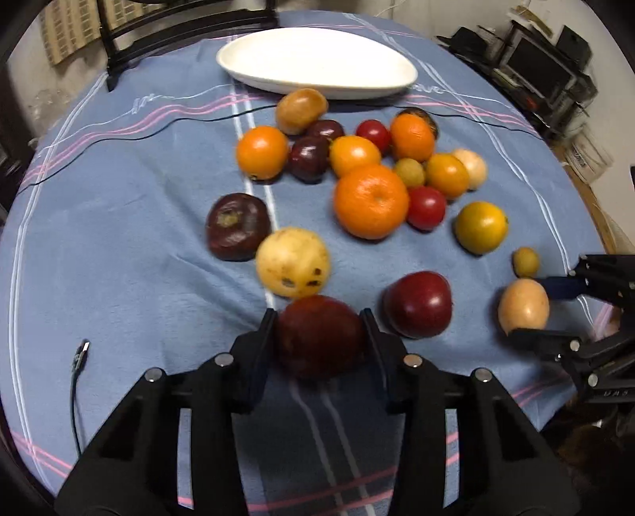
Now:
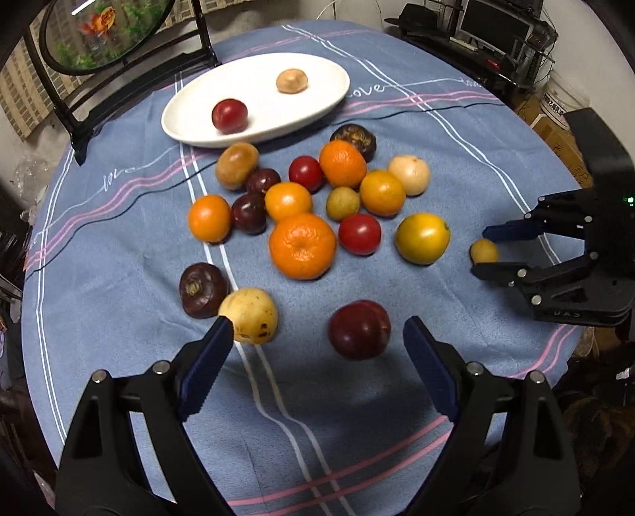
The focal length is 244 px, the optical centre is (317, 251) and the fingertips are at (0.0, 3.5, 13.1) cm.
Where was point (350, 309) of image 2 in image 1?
[418, 277]
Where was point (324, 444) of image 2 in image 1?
[355, 440]
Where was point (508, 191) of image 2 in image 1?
[543, 214]
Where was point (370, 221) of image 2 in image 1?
[438, 196]
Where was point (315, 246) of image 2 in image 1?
[394, 200]
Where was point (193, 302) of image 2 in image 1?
[225, 236]
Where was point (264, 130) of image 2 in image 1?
[333, 86]
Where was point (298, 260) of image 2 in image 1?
[372, 210]
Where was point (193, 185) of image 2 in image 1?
[240, 123]
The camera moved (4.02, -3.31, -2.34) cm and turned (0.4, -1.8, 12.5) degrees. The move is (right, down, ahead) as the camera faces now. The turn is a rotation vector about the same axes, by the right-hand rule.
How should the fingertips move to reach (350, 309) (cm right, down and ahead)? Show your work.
In image 1: (418, 277)
Lens distortion: too large to triangulate
Depth ≈ 13.9 cm
Right of the camera = (x - centre x) × depth / focal length = (350 - 317) × 13.9 / 244 = 1.9 cm
Down from the camera = (y - centre y) × depth / focal length = (309 - 251) × 13.9 / 244 = 3.3 cm
From the fingertips = (right, down, depth) - fingertips = (1.9, 3.3, 13.9) - (0.0, 3.5, 13.1) = (1.9, -0.2, 0.8) cm
Is that point where the fingertips would close? maybe
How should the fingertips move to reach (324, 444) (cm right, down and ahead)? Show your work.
In image 1: (355, 440)
Lens distortion: too large to triangulate
Depth ≈ 12.2 cm
Right of the camera ≈ 0.5 cm
Down from the camera ≈ 12.6 cm
From the fingertips = (right, down, depth) - fingertips = (0.5, 12.6, 12.2) - (0.0, 3.5, 13.1) = (0.5, 9.1, -0.9) cm
Is that point where the fingertips would close? no
